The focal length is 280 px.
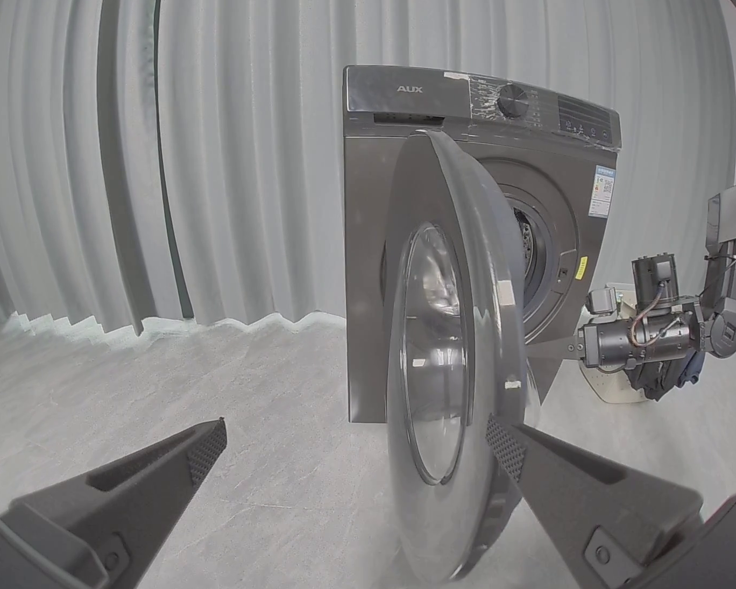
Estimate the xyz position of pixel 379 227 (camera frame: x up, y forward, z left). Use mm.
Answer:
(119, 494, -21)

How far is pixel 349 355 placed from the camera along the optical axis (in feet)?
2.03

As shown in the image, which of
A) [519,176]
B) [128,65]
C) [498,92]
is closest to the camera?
[498,92]

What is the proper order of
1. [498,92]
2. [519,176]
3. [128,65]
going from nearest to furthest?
[498,92], [519,176], [128,65]

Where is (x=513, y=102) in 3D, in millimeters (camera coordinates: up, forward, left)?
(323, 388, -254)

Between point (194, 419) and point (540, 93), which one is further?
point (194, 419)

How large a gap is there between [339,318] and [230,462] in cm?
73.6

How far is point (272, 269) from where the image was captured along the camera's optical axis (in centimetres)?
111.8

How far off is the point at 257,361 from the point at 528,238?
3.058 ft

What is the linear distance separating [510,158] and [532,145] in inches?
2.10

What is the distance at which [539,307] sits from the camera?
0.59 m

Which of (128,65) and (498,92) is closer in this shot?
(498,92)

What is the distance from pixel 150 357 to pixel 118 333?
1.141 feet

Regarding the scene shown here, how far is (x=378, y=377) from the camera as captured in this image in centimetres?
64.7

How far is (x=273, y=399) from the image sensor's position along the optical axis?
814 mm

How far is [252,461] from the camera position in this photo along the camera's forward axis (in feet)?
2.02

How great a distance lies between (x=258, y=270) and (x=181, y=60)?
90.2 centimetres

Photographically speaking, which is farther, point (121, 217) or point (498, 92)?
point (121, 217)

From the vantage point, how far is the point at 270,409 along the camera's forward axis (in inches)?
30.58

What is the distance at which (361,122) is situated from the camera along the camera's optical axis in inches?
16.28

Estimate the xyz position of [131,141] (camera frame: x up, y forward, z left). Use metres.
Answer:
(0.574, 0.752, 0.888)

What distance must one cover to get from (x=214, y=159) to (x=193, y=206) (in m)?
0.20

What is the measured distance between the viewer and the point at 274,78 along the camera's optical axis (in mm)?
773
